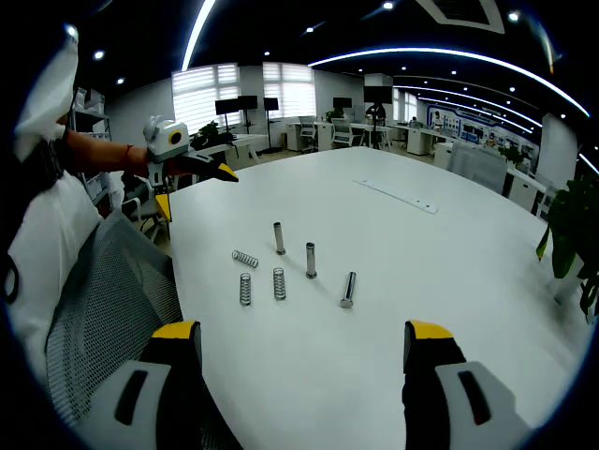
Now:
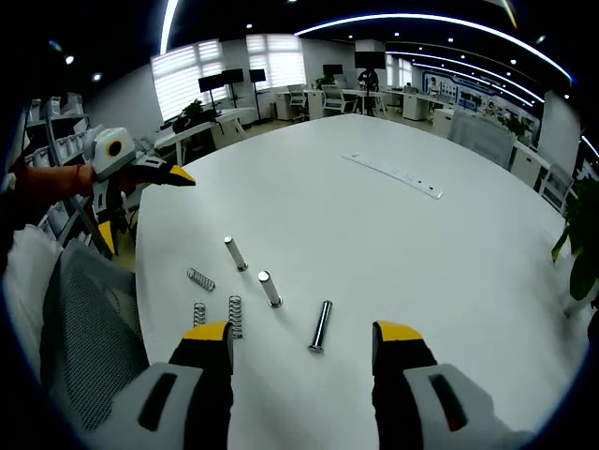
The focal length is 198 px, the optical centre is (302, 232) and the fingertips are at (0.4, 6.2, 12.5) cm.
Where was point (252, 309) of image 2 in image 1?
[291, 280]
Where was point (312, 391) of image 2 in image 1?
[343, 335]
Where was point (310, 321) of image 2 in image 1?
[339, 287]
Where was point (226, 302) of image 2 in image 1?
[269, 274]
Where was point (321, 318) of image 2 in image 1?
[348, 283]
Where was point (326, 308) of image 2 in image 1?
[352, 277]
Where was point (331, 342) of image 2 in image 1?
[358, 301]
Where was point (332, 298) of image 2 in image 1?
[356, 271]
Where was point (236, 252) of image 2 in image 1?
[279, 236]
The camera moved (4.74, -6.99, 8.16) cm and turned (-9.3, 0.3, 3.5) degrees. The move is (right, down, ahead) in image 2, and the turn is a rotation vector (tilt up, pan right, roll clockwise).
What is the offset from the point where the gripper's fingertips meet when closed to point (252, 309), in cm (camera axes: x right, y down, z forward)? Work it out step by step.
Same point in image 1: (291, 280)
Lens distortion: too large to triangulate
Depth ≈ 22.4 cm
Right of the camera ≈ -6.2 cm
Down from the camera ≈ 9.5 cm
From the fingertips = (right, down, depth) − fingertips = (-6.2, 9.5, 22.4) − (0.4, 6.2, 12.5) = (-6.6, 3.3, 9.9) cm
Between the fingers? no
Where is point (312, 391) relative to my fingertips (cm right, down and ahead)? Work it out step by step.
Same point in image 1: (343, 335)
Lens distortion: too large to triangulate
Depth ≈ 14.9 cm
Right of the camera ≈ 0.9 cm
Down from the camera ≈ 15.7 cm
From the fingertips = (right, down, depth) − fingertips = (0.9, 15.7, 14.9) − (0.4, 6.2, 12.5) = (0.5, 9.5, 2.4) cm
Between the fingers? no
